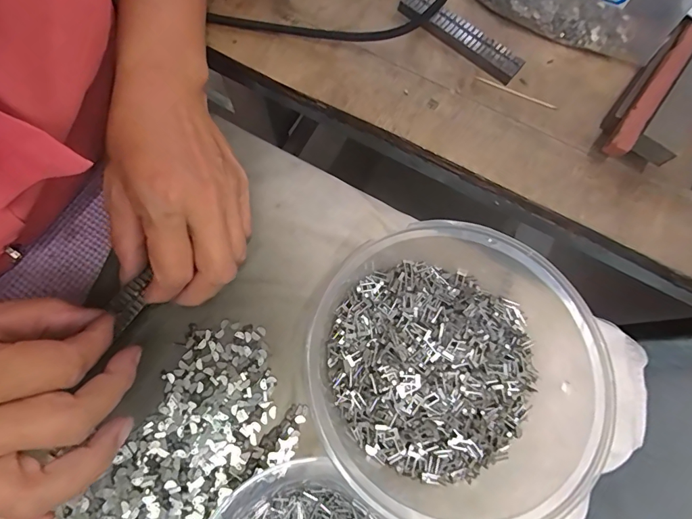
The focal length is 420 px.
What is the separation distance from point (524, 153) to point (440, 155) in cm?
5.7

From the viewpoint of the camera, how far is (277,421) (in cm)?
25.1

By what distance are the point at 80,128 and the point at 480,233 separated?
0.707 feet

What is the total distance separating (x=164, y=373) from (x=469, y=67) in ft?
0.950

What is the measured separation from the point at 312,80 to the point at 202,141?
100 millimetres

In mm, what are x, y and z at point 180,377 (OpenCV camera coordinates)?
(-99, 70, 248)

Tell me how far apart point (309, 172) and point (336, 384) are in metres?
0.154

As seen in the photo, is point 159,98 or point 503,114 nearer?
point 159,98

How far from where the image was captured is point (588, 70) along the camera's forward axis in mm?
303

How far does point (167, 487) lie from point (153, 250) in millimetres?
131

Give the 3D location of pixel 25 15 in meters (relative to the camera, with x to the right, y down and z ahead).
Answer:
(-0.125, -0.095, 0.150)

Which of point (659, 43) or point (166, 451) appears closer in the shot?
point (166, 451)

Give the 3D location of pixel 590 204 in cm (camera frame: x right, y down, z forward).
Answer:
(15.9, -3.7, 27.9)

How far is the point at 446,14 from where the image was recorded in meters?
0.294

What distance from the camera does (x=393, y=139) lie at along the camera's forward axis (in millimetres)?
284

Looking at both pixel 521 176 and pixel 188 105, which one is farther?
pixel 521 176

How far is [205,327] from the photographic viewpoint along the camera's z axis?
0.257 metres

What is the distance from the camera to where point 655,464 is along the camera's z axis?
37.0 centimetres

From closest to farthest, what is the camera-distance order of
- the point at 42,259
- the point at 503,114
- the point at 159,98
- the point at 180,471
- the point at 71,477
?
the point at 71,477
the point at 159,98
the point at 180,471
the point at 42,259
the point at 503,114

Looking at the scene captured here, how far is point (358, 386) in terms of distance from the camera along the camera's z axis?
217 mm

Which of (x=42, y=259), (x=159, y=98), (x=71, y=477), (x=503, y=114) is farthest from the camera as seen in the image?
(x=503, y=114)

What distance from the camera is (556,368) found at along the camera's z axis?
0.230m

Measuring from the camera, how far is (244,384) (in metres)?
0.250
